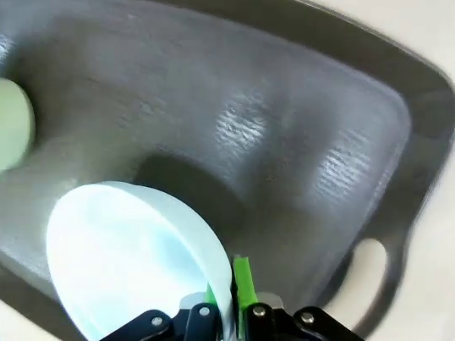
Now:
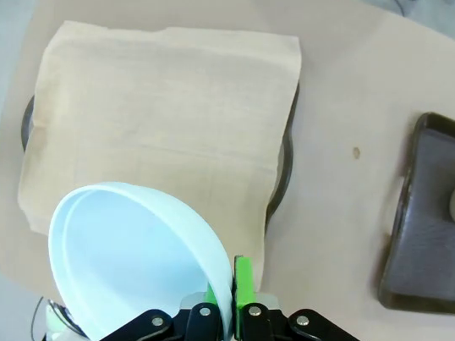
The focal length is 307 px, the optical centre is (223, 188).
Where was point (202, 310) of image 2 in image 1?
on the gripper
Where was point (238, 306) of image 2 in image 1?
on the gripper
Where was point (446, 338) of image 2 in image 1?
out of view
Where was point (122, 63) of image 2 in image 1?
[45, 3]
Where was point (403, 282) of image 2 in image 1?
out of view
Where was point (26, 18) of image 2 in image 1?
out of view
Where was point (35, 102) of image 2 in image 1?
out of view
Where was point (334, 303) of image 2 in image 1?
out of view
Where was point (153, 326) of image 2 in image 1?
on the gripper
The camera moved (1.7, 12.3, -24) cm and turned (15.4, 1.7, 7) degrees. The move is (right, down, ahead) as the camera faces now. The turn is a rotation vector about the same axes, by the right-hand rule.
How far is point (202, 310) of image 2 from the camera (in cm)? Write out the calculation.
In image 1: it moves with the camera, so can't triangulate
Estimated depth ≈ 10.5 cm
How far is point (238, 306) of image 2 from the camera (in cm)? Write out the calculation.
In image 1: it moves with the camera, so can't triangulate
Estimated depth ≈ 11.0 cm
